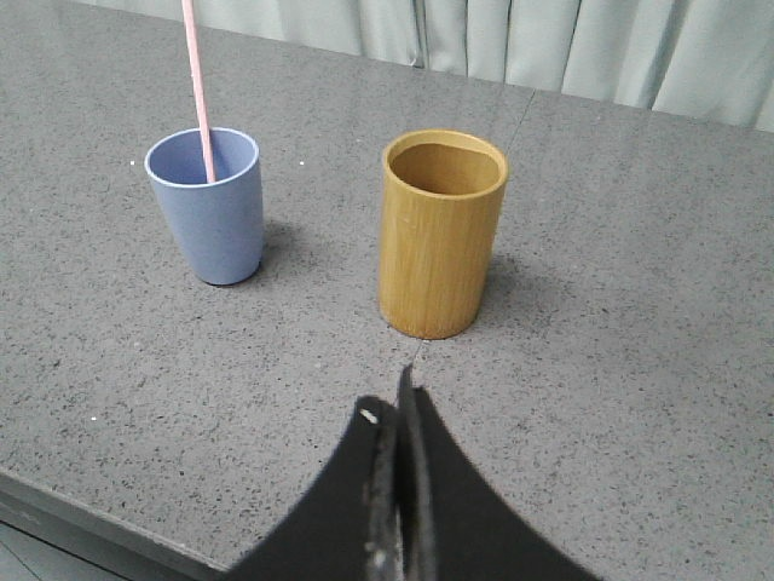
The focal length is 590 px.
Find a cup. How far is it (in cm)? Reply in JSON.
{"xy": [213, 218], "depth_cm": 42.1}
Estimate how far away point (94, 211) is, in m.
0.550
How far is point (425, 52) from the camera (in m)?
0.777
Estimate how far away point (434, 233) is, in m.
0.373
